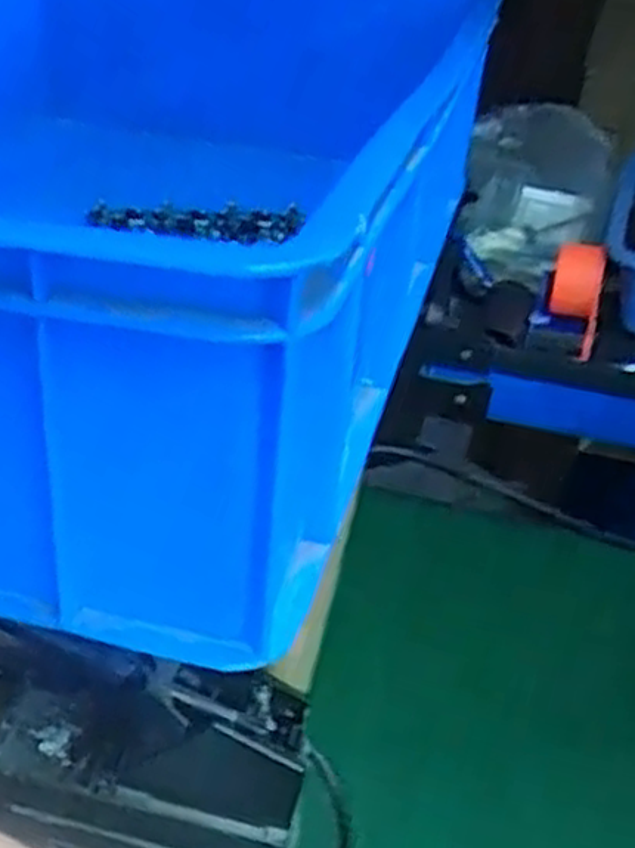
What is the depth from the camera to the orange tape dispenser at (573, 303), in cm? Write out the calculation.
Edges: (599, 246), (581, 361)
Real size across the line of sight ≈ 12.6 cm
Size in the image = √((599 - 581)² + (361 - 246)²) = 116 px
Focal length ≈ 1040 px
Depth = focal length · real size / size in the image = 1040 · 12.6 / 116 = 113.0 cm
